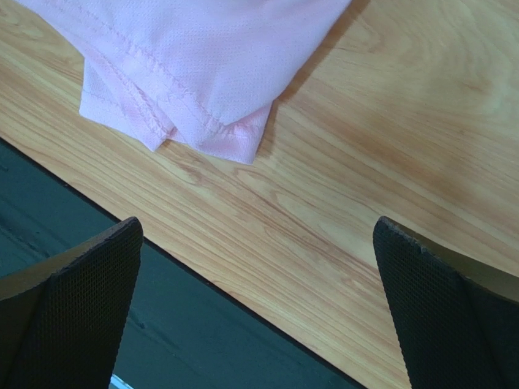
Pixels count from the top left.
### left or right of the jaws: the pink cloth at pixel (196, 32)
The side of the gripper that the pink cloth is on is the left.

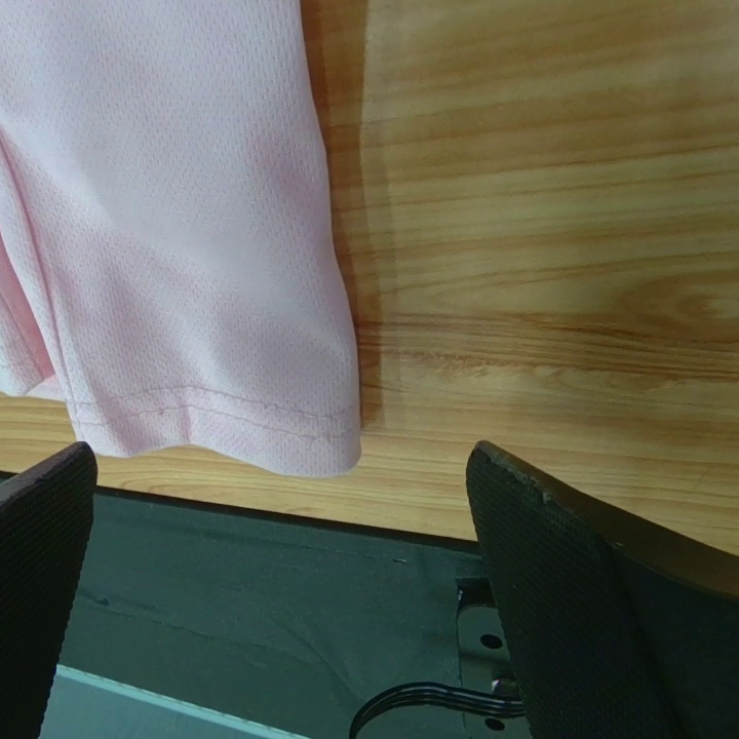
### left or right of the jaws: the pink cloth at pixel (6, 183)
The side of the gripper that the pink cloth is on is the left.

